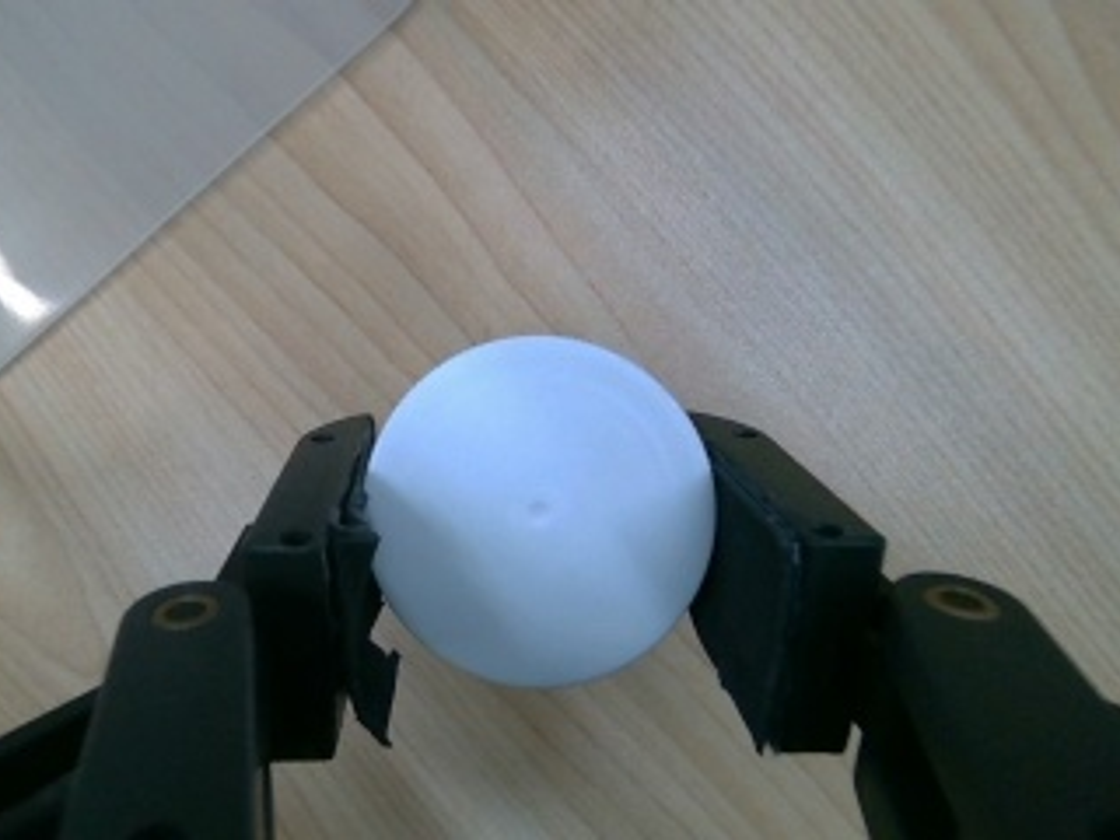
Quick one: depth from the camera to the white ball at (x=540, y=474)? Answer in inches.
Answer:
About 3.4 inches.
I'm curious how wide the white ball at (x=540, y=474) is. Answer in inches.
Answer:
Somewhere near 1.5 inches.
